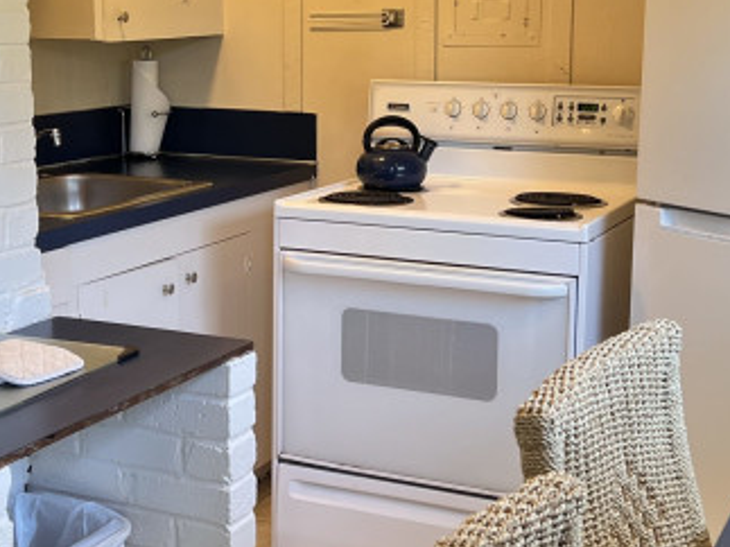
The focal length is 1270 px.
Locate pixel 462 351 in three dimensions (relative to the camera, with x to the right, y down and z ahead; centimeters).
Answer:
(22, 18, 297)

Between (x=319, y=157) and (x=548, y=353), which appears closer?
(x=548, y=353)

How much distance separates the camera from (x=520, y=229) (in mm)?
2855

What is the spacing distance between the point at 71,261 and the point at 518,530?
188cm

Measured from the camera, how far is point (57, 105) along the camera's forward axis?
3615mm

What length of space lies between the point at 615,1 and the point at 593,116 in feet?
1.05

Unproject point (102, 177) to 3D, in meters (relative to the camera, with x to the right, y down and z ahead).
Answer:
(-0.74, -0.27, 3.57)

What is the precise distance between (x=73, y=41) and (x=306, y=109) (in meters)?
0.72

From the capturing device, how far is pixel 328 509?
318 cm

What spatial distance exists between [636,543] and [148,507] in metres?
0.93

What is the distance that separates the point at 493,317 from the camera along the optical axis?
9.58 ft

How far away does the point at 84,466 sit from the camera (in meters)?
2.25

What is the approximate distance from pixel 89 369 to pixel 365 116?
6.26ft

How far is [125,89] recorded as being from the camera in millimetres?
3923

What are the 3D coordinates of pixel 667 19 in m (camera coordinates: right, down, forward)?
(0.66, -0.55, 2.75)

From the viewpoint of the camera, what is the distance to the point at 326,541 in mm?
3205

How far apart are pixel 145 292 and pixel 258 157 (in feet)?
3.03

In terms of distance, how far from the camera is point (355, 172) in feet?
12.0

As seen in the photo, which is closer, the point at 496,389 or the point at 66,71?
the point at 496,389

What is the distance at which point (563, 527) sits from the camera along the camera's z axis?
1.15 meters

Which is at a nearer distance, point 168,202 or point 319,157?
point 168,202
